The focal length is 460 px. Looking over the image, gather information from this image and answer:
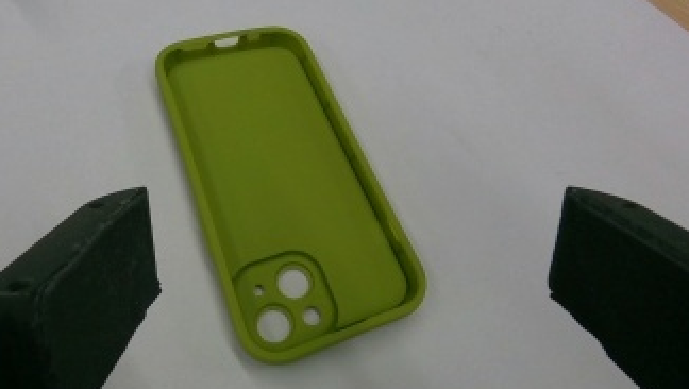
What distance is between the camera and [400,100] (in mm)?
243

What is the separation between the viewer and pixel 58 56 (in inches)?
8.21

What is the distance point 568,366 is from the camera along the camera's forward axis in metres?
0.195

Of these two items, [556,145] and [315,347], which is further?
[556,145]

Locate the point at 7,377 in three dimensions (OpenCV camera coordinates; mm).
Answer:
(-45, 24, 59)

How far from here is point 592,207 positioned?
3.51 inches

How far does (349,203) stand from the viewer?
0.205 meters

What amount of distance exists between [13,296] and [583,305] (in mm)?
95

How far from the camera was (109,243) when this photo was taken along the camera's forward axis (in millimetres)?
74

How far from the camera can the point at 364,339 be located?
180 millimetres

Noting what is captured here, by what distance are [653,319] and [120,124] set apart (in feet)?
0.655

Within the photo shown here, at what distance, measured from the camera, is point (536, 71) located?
0.279m

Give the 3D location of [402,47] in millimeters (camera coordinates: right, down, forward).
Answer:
(33, -84, 263)

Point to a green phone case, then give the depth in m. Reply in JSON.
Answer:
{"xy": [288, 200], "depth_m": 0.199}

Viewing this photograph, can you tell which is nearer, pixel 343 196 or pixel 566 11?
pixel 343 196

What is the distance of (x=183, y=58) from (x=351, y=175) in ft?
0.330

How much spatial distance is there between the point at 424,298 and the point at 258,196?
0.266 feet

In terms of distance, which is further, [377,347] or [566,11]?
[566,11]
